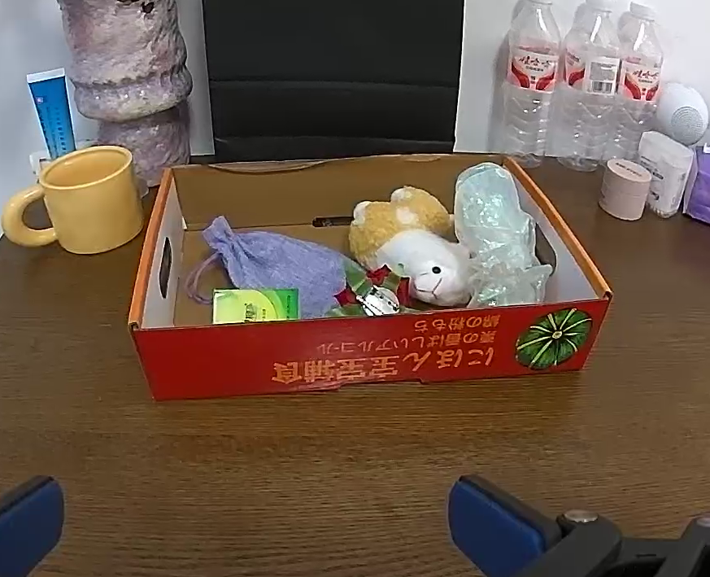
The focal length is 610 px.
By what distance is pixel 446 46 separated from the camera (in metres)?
0.56

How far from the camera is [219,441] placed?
15.08 inches

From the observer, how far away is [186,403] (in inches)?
16.09

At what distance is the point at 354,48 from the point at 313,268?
230 millimetres

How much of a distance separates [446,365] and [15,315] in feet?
1.22

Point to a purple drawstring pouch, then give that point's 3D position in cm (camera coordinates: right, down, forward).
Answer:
[276,270], at (-6.6, -1.5, 51.0)

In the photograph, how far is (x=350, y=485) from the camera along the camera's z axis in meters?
0.36

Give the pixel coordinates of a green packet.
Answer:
(255,304)

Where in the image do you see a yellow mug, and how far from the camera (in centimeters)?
[89, 201], 52.5 centimeters

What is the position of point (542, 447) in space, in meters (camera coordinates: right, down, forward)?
(0.130, 0.104, 0.390)

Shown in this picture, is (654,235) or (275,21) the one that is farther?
(654,235)

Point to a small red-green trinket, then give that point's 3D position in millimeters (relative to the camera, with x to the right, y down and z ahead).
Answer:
(369, 295), at (11, 5, 447)

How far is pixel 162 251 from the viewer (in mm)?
462

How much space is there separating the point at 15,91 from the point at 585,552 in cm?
82.3

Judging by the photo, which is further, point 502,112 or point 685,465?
point 502,112

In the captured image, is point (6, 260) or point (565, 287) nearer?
point (565, 287)

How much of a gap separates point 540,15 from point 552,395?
1.469 ft

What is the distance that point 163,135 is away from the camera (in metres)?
0.64

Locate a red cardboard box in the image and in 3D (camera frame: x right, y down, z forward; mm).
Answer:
(369, 356), at (10, 45, 404)

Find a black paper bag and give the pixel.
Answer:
[333,22]

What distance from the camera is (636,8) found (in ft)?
2.07

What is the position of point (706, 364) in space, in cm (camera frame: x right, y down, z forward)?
(30.8, 5.8, 46.1)

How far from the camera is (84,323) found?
0.47 m
